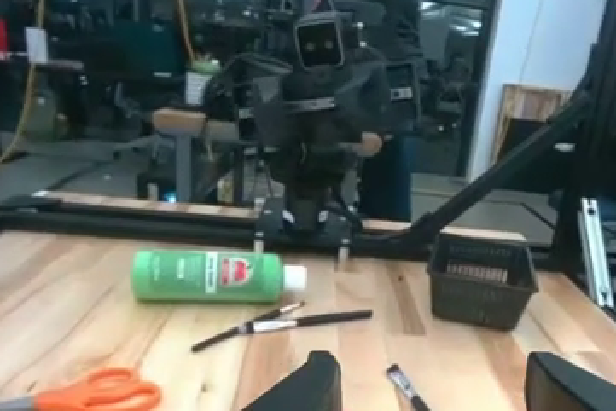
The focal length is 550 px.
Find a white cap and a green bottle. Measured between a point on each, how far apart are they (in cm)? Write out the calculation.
White cap: pixel (296, 275), depth: about 56.2 cm
Green bottle: pixel (174, 275), depth: about 51.7 cm
Difference in the image plane: about 10.6 cm
Depth difference = 56.2 - 51.7 = 4.5 cm
Total distance = sqrt(difference in the image plane^2 + depth difference^2) = sqrt(10.6^2 + 4.5^2) = 11.5 cm
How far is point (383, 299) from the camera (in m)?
0.61
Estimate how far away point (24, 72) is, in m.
3.23
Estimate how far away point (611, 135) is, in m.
0.70
